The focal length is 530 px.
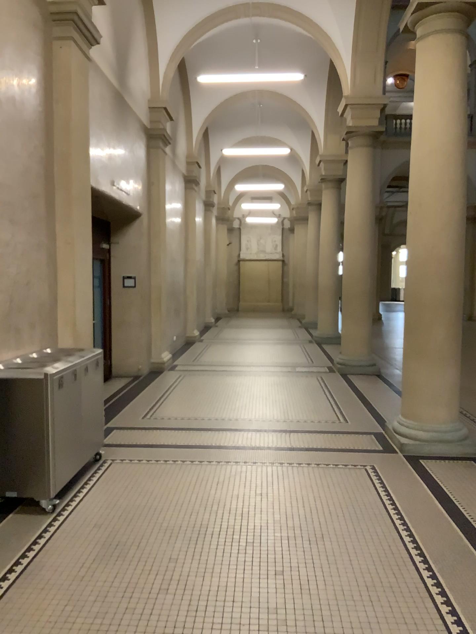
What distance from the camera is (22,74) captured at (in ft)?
14.2

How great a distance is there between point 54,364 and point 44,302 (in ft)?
3.36

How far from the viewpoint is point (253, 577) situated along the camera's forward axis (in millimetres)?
2932

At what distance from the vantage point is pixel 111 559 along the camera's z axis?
3.09 metres

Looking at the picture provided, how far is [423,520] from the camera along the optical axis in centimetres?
359

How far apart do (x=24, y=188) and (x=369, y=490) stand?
12.1 feet

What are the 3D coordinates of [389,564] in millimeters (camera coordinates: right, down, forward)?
(869, 1455, 3033)

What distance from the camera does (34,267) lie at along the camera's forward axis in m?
4.59

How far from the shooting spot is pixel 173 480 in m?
4.23

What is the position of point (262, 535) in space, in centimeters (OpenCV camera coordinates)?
(16, 143, 338)

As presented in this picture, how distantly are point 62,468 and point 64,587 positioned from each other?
1.14 metres

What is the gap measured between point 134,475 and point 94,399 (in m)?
0.83

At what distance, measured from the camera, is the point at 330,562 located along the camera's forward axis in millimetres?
3068

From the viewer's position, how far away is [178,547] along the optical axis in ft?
10.6

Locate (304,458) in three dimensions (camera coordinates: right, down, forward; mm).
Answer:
(607, 1325, 4750)

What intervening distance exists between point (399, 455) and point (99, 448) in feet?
9.00

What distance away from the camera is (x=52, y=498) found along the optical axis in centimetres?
376
